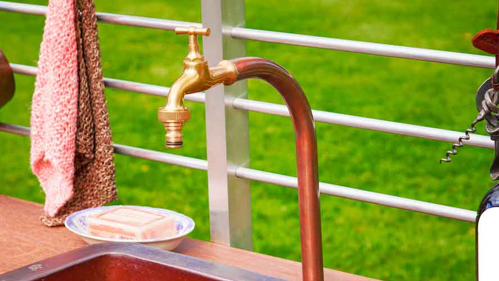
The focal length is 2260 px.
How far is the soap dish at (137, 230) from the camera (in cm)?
215.4
